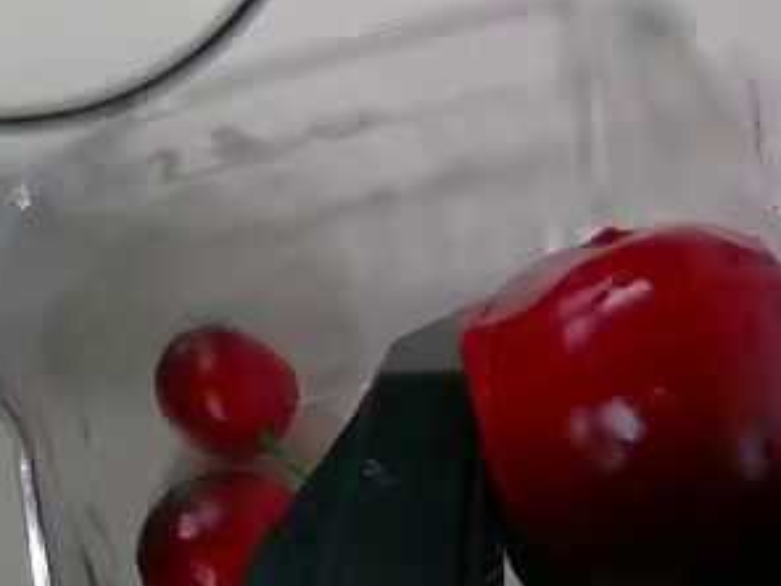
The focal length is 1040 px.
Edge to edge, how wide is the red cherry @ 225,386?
I'd put it at 3.1 centimeters.
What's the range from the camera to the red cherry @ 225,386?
I'd say 22.3 centimeters.
